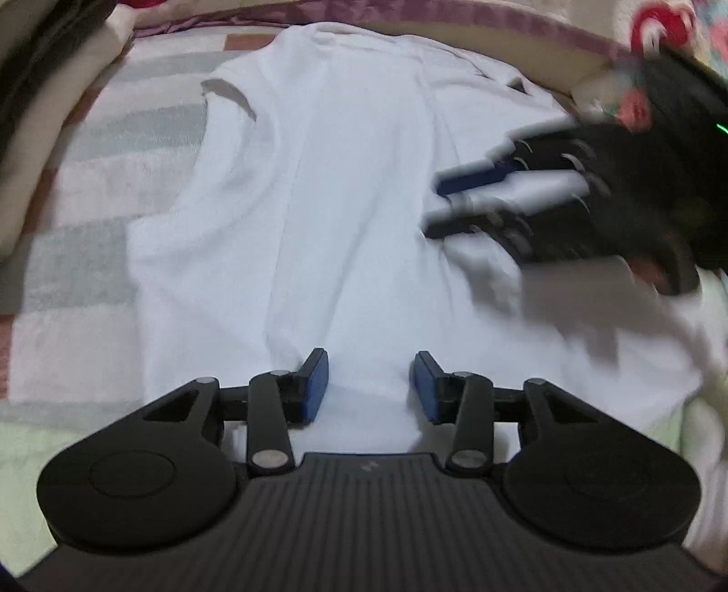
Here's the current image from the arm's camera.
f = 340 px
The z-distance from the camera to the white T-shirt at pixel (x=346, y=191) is 0.23 m.
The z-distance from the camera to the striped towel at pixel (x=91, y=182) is 0.18 m.
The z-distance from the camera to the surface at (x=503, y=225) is 0.18 m.
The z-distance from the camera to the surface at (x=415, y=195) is 0.24 m.
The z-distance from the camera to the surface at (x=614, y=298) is 0.25 m.
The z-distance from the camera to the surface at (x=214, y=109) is 0.25 m.
